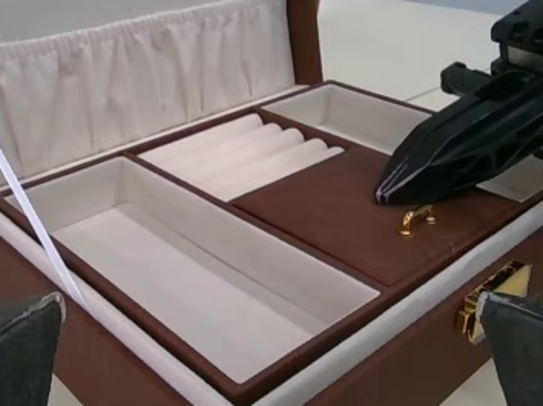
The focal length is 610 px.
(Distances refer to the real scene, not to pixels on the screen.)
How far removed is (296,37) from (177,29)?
8.9cm

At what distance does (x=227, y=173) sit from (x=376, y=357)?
0.123m

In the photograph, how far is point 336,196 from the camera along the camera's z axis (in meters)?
0.242

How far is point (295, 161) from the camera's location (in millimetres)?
280

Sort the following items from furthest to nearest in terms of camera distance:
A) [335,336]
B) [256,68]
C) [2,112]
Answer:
[256,68] > [2,112] > [335,336]

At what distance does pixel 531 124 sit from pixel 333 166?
0.078 m

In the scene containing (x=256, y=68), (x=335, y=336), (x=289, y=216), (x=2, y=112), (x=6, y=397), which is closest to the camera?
(x=6, y=397)

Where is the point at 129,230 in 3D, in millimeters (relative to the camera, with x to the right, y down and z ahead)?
(-66, 13, 278)

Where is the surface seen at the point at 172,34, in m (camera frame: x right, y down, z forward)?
(-0.052, -0.087, 0.319)

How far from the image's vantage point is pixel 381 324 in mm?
173

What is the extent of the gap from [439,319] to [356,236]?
41 millimetres

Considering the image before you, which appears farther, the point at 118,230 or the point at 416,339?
the point at 118,230

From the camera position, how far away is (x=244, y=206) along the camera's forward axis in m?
0.236

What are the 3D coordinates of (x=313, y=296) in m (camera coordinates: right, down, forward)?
(0.014, 0.032, 0.208)

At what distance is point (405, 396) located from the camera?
0.636ft

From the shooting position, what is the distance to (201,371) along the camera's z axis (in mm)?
153

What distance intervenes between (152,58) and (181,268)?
0.119 metres

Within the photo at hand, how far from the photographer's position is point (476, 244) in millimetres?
212

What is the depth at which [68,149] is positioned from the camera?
0.287 meters

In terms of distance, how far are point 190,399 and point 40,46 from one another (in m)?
0.187

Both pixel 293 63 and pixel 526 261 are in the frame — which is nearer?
pixel 526 261

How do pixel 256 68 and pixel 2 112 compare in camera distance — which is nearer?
pixel 2 112

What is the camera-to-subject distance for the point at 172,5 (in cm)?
31.8
